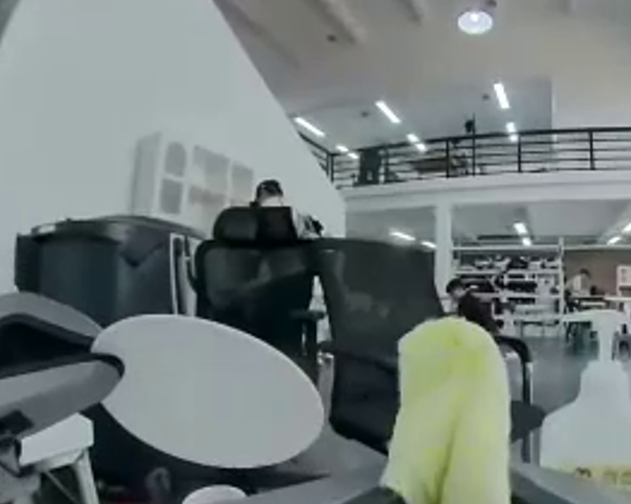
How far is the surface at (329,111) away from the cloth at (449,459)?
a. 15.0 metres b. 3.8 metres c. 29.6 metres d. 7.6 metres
d
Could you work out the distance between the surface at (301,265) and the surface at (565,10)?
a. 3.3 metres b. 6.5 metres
b
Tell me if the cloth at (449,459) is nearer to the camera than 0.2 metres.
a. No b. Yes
b
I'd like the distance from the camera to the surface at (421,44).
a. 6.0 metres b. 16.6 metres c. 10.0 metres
a
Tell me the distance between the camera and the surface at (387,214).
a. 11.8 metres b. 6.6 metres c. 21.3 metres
b
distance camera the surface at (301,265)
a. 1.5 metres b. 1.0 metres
a
